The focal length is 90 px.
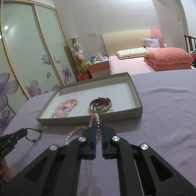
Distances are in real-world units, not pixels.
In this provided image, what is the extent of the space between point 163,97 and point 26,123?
20.94 inches

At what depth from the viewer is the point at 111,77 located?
362 mm

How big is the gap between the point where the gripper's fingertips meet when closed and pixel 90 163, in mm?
92

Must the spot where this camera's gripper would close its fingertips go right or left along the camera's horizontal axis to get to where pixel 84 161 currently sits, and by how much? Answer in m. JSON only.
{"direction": "left", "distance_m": 0.029}

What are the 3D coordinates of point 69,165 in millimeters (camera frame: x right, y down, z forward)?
(-19, 45, 47)

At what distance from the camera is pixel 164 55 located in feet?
2.721

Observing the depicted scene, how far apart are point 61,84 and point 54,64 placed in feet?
1.338

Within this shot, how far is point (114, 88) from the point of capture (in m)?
0.331

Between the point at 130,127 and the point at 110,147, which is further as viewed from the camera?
the point at 130,127

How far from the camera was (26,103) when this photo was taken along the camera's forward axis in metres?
0.504

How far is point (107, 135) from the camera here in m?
0.085

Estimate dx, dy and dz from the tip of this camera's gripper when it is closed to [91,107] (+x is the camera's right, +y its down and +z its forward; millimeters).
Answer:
(-21, -10, 150)

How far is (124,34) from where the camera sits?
1651 millimetres

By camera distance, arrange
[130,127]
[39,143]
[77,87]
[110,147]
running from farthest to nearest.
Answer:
[77,87]
[39,143]
[130,127]
[110,147]

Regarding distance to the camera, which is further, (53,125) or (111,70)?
(111,70)

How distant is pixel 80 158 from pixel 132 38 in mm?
2246

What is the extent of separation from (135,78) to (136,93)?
0.142m

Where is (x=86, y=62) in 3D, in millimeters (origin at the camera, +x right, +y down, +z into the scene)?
(-259, -832, 2045)

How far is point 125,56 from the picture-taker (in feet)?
5.141

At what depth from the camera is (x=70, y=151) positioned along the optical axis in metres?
0.060

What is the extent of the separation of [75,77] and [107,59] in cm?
89.4

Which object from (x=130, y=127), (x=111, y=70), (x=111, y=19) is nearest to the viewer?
(x=130, y=127)

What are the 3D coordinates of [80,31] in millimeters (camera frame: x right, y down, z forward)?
(-420, -1559, 1745)

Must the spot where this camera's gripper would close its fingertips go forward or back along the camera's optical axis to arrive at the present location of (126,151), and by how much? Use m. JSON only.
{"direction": "back", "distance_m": 0.068}

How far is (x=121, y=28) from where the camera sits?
1.618 meters

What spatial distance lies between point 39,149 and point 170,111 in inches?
14.40

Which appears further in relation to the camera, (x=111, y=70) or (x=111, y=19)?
(x=111, y=19)
